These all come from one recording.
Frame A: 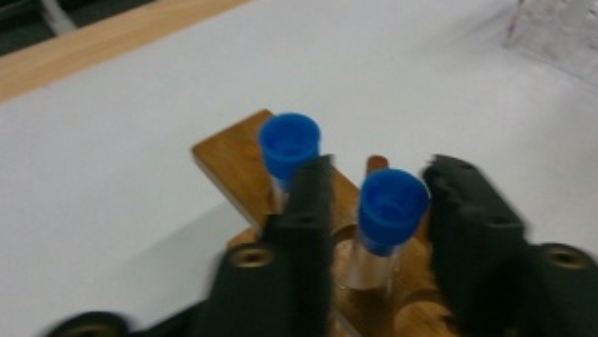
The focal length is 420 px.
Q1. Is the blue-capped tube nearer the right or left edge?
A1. right

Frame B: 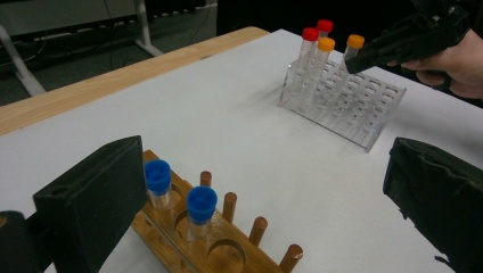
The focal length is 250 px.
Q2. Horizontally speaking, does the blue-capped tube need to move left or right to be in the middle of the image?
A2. right

